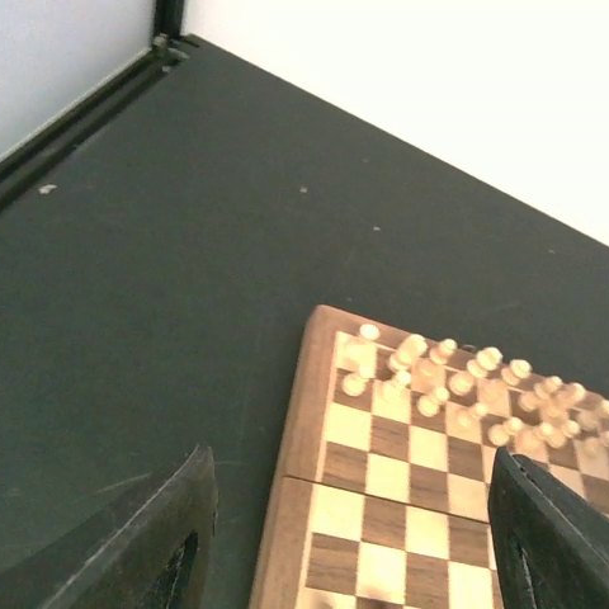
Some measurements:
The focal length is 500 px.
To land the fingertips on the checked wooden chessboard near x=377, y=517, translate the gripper 0.014 metres to the right, 0.184 metres down and 0.155 metres forward.
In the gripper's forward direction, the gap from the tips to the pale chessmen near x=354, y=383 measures 0.226 metres.
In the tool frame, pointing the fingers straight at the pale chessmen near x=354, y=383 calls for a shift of 0.002 metres to the left and 0.130 metres down.
